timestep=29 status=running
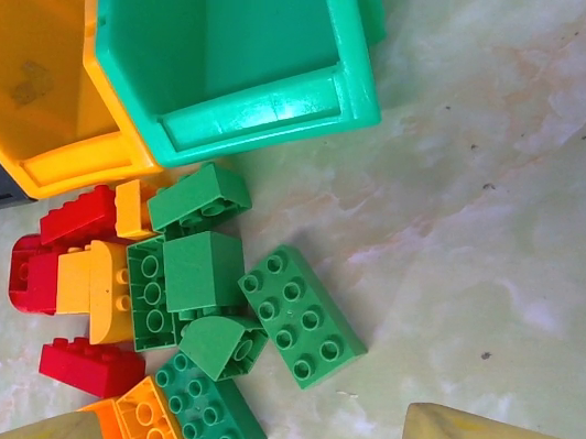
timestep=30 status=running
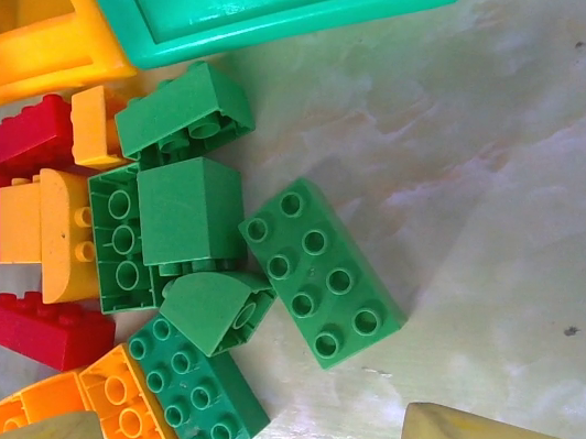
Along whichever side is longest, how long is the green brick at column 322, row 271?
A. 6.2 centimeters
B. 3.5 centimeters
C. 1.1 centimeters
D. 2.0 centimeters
A.
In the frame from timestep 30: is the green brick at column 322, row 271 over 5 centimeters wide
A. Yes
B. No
B.
